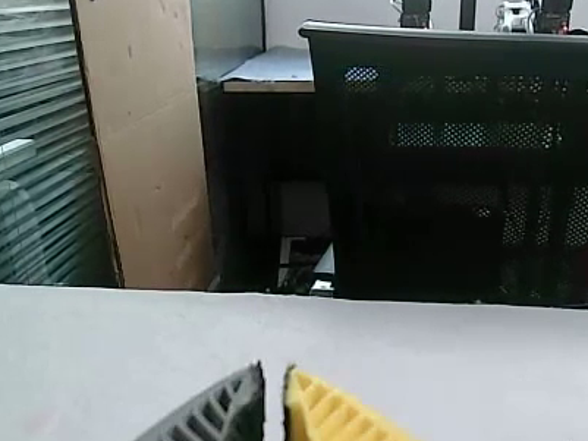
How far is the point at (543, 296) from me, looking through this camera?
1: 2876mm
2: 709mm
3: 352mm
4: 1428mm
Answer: 2
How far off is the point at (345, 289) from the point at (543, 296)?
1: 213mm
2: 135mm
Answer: 1
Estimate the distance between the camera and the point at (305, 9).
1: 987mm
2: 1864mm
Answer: 2
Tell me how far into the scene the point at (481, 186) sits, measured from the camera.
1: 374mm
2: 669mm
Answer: 2
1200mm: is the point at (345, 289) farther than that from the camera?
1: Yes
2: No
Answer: 2
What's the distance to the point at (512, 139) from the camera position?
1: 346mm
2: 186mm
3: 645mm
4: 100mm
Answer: 3
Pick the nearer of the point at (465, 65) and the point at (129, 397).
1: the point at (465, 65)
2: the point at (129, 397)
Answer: 2
